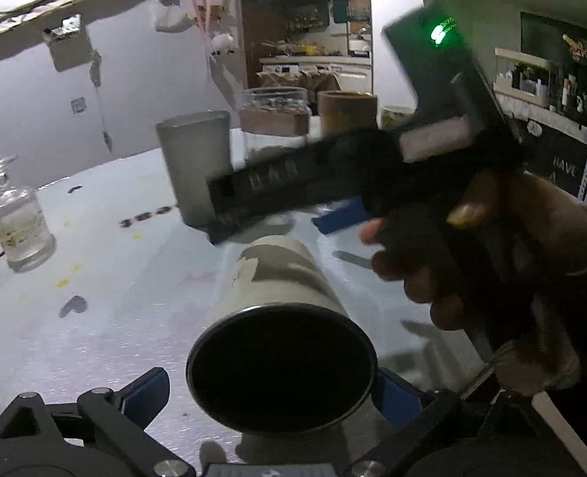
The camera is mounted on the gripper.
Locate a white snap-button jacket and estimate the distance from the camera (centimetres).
I'd need a view that shows the white snap-button jacket, and this one doesn't.
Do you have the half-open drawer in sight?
no
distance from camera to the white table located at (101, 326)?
approx. 21.8 cm
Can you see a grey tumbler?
yes
